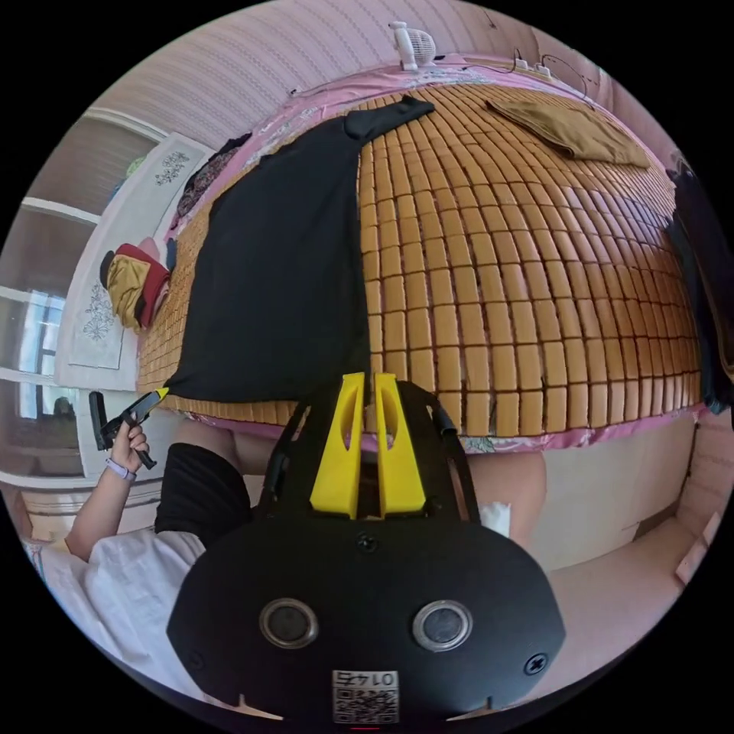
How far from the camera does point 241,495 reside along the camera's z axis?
419mm

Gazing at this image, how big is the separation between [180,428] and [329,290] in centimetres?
56.6

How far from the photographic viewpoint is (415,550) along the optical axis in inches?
1.64

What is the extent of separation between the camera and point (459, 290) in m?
0.20

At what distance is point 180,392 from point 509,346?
633mm

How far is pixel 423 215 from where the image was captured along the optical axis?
0.734 ft

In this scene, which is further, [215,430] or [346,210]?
[215,430]

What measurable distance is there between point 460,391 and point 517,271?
0.14 meters

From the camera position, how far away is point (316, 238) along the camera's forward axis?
286mm

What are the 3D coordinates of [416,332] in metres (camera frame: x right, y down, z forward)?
(0.049, -0.044, 0.217)

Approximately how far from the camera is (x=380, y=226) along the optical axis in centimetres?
24.6

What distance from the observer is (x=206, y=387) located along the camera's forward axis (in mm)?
360

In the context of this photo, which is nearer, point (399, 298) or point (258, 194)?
point (399, 298)

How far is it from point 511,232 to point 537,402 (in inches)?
7.49

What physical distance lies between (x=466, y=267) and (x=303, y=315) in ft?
0.69

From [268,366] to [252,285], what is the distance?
162 mm

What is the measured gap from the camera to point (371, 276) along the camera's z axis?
0.24 m

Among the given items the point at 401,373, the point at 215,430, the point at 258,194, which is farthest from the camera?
the point at 215,430

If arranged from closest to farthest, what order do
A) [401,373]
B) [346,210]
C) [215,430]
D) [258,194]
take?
[401,373] → [346,210] → [258,194] → [215,430]

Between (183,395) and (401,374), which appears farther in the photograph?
(183,395)

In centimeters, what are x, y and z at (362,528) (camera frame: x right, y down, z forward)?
(-0.2, 3.9, 4.7)

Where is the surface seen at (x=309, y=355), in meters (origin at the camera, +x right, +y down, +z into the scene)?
(-0.076, -0.025, 0.266)

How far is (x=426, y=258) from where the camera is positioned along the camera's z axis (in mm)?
222
